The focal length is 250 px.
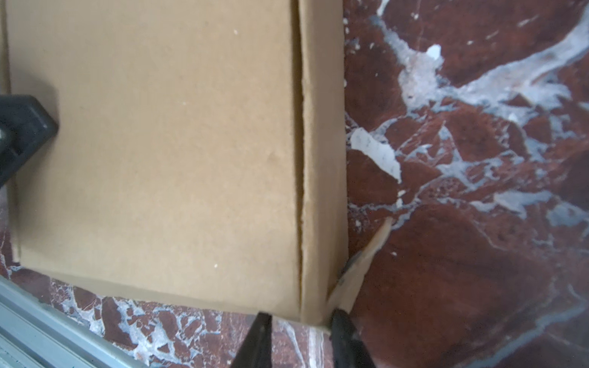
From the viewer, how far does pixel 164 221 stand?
0.096 metres

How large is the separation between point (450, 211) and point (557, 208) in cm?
3.3

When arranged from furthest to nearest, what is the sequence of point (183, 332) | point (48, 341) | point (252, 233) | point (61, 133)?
point (48, 341) > point (183, 332) > point (61, 133) > point (252, 233)

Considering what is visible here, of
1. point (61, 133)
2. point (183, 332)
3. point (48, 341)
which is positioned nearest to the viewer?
point (61, 133)

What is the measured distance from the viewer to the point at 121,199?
0.333ft

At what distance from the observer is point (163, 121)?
0.303 feet

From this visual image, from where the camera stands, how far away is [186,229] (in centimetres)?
9.3

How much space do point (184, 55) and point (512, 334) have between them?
0.505ft

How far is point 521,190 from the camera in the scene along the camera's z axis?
0.302 feet

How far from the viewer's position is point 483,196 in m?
0.097

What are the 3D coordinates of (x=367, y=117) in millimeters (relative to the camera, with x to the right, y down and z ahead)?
(32, -27, 110)

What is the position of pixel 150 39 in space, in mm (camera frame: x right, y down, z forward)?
(-52, -49, 92)

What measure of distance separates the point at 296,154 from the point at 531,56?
0.298 ft

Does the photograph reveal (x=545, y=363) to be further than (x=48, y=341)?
No

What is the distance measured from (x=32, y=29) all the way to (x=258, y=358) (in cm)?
15.7

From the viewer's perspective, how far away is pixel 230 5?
8.0 centimetres

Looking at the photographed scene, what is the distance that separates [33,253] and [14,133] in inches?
2.20

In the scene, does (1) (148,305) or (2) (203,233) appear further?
(1) (148,305)

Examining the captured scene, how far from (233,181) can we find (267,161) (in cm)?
1.4

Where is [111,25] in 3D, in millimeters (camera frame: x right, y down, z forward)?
(-70, -57, 98)

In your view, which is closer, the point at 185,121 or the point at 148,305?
the point at 185,121

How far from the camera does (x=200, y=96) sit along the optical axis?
0.087 meters

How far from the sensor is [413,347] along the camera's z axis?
11.1cm
